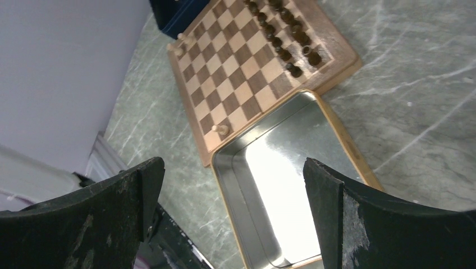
how far from the board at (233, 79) are the gripper tips right now
Use centimetres. -> 27.7 cm
